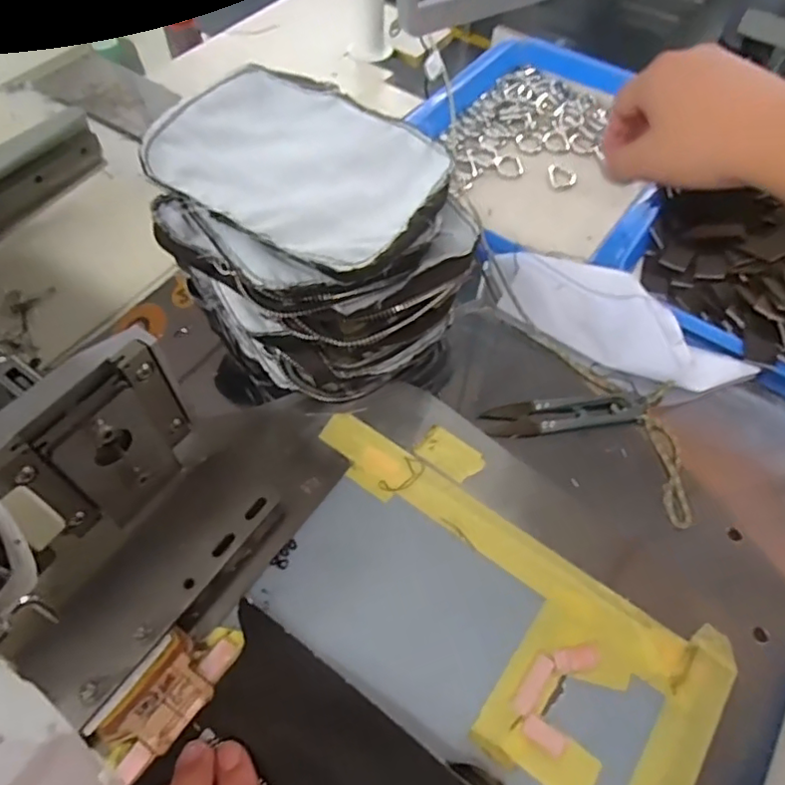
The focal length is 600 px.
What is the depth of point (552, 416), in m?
0.38
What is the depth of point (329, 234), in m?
0.29
